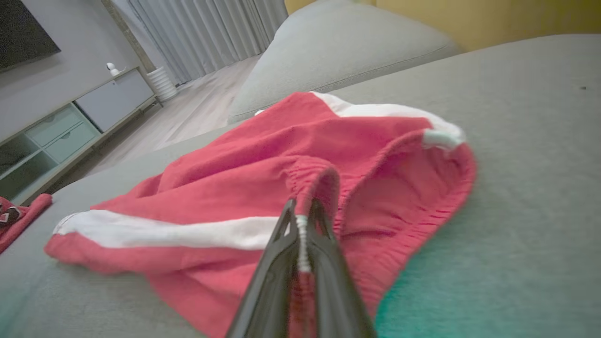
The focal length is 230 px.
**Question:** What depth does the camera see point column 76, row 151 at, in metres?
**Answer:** Its depth is about 1.773 m.

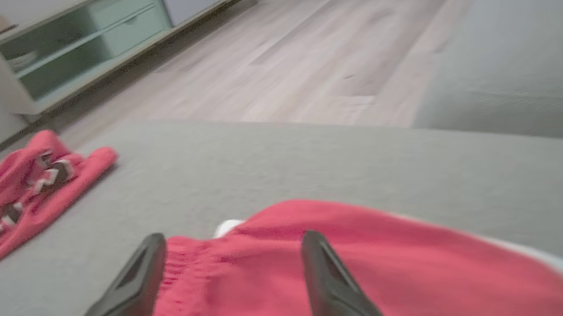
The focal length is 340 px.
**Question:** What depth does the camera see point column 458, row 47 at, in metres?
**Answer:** Its depth is about 0.490 m.

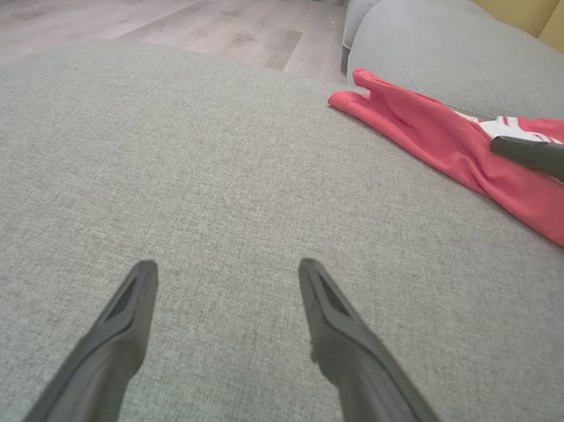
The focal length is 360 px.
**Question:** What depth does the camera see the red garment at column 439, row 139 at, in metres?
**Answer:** Its depth is about 0.267 m.

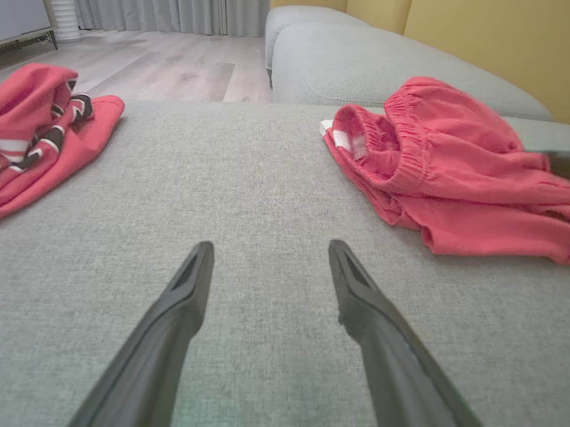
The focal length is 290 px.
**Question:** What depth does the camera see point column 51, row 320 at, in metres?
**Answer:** Its depth is about 0.126 m.

